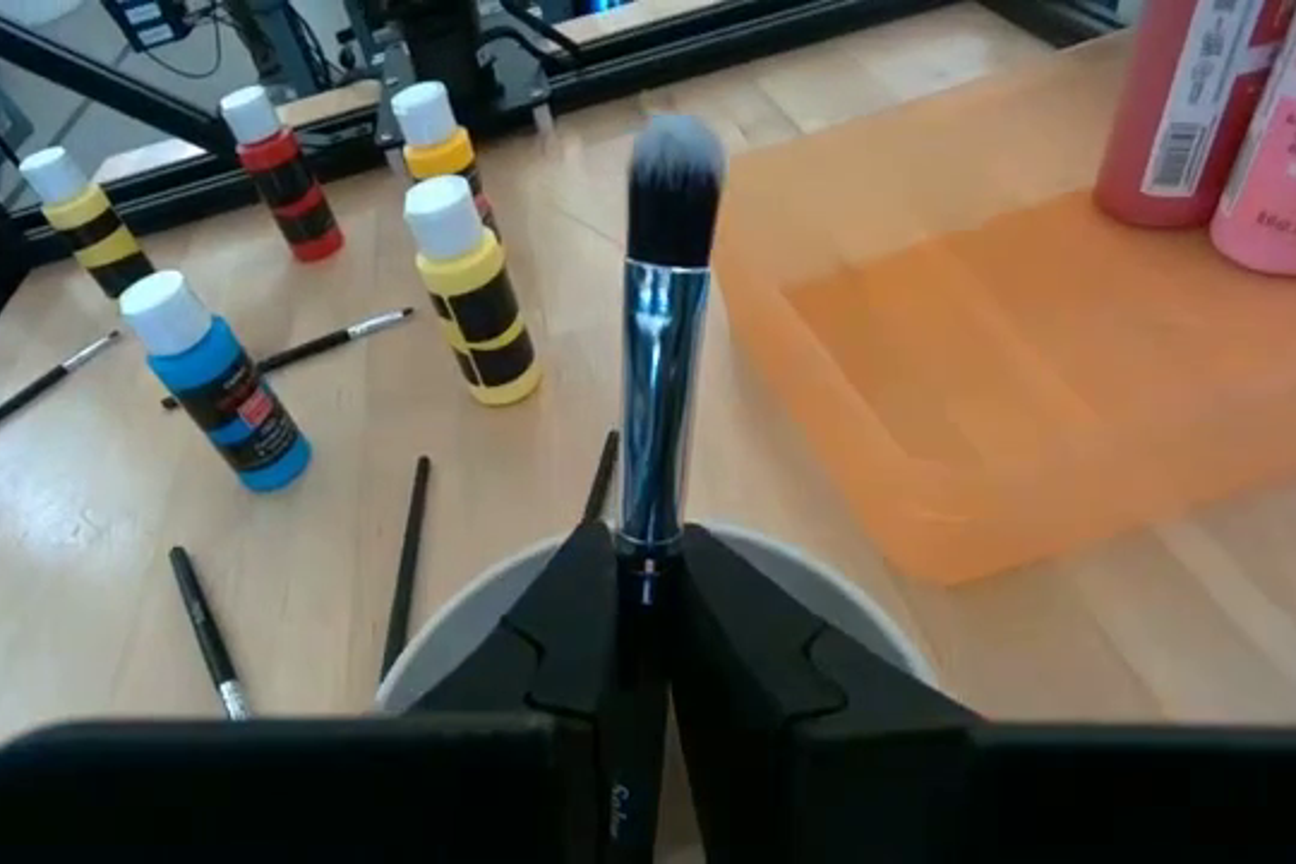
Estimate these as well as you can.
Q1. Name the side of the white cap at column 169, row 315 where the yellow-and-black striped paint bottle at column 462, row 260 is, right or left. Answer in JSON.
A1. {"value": "right"}

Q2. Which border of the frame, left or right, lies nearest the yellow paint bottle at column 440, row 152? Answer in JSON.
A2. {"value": "left"}

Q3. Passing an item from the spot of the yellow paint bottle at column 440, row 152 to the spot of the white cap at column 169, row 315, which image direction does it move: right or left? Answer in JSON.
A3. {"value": "left"}

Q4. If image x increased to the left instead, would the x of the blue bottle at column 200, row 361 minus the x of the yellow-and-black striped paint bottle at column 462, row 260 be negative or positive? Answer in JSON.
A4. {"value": "positive"}

